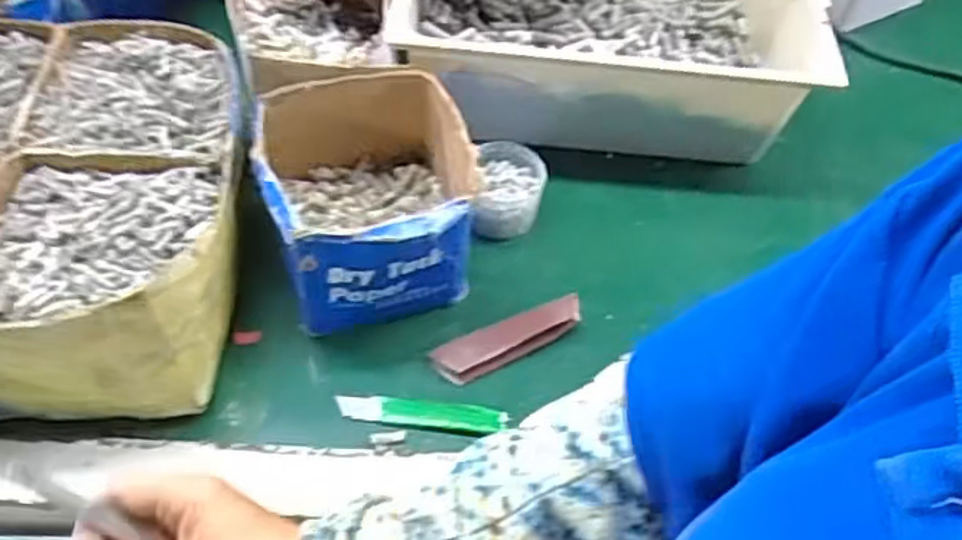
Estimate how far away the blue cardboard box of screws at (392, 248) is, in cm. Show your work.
Edge pixels: (355, 74), (353, 327)
Real span ≈ 18.7 cm
Apparent span = sqrt((355 - 353)^2 + (327 - 74)^2) = 253 px
Focal length ≈ 850 px
Depth = focal length * real span / apparent span = 850 * 18.7 / 253 = 62.8 cm
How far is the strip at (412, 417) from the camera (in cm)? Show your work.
Edge pixels: (335, 404), (509, 422)
Real span ≈ 12.1 cm
Apparent span = sqrt((509 - 335)^2 + (422 - 404)^2) = 175 px
Depth = focal length * real span / apparent span = 850 * 12.1 / 175 = 58.8 cm
